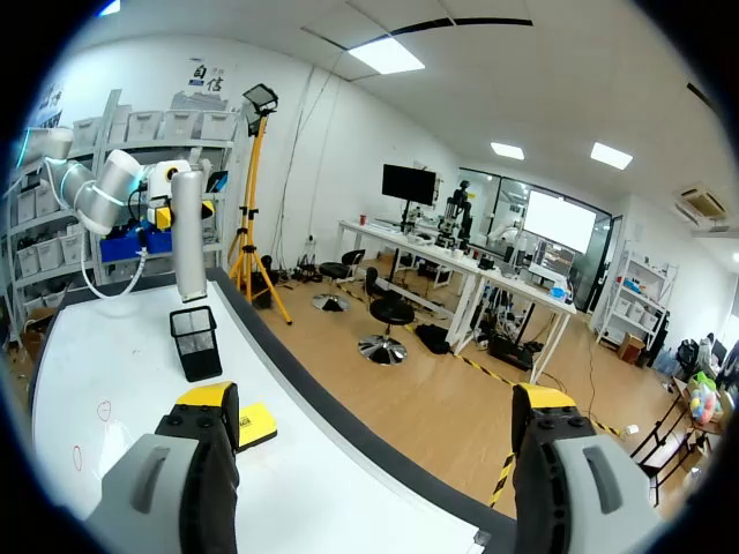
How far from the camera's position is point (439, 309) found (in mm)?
2391

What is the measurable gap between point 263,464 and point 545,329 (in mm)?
3649

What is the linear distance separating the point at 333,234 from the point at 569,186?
16.762ft

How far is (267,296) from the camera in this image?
2141mm

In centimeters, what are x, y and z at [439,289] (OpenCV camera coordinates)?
(92.2, 9.4, 343.3)

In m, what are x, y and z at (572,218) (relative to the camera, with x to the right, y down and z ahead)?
(1.555, -0.505, 1.411)

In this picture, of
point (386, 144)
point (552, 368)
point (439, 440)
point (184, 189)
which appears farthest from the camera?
point (386, 144)

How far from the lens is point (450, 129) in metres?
3.707

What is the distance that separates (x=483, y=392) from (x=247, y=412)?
1.654 m

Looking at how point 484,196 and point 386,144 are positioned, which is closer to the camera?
point 386,144

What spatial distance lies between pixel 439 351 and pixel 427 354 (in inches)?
4.36

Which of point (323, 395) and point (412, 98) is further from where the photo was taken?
point (412, 98)

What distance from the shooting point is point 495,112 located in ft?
8.101

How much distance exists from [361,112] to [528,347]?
11.978 feet

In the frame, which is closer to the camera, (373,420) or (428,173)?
(373,420)

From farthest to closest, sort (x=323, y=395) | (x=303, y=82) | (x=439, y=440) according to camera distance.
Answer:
(x=303, y=82) → (x=439, y=440) → (x=323, y=395)

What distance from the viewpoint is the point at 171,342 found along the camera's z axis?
0.352 m

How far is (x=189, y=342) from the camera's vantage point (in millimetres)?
278

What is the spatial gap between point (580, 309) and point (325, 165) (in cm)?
566.2

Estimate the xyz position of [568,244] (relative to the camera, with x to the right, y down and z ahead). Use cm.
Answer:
(154.2, -30.7, 147.6)

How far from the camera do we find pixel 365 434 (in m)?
0.308

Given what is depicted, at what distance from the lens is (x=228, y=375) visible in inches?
13.33

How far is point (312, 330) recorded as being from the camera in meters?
1.871
